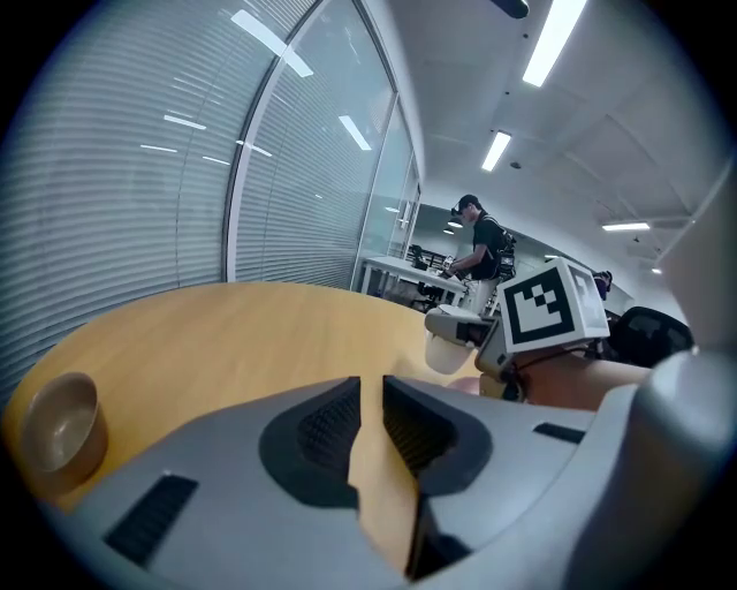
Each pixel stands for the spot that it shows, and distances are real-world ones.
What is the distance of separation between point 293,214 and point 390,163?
136.7cm

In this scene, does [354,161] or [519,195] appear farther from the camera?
[519,195]

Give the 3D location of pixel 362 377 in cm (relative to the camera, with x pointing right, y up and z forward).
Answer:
(-1.2, -13.0, 25.4)

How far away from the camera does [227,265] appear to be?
0.49 m

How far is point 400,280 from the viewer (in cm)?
474.0

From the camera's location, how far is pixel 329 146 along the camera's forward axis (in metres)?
0.73

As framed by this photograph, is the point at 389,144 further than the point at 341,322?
Yes

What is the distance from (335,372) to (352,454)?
0.12m

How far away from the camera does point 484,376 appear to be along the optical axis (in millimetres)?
169

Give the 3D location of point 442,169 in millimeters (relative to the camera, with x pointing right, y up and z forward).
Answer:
(1756, 3007, 3496)

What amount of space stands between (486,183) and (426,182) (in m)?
1.46

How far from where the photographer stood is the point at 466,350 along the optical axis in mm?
223

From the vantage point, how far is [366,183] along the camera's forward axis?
122.6 centimetres

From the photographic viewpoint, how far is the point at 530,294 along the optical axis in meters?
0.11

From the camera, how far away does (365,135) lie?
3.113 feet

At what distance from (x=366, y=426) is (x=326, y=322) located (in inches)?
10.02

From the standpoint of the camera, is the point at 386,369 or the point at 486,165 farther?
the point at 486,165

